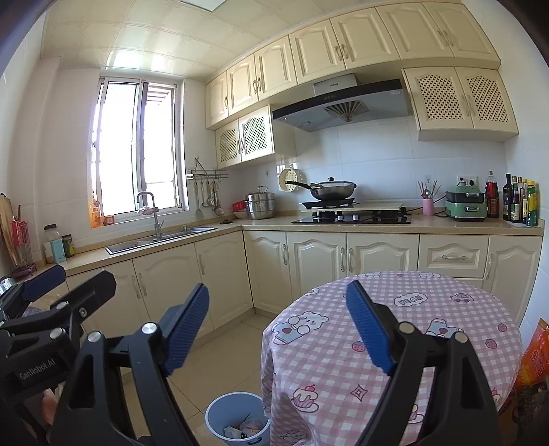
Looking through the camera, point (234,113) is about 167 cm away.
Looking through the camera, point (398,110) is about 112 cm away.
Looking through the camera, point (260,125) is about 165 cm away.
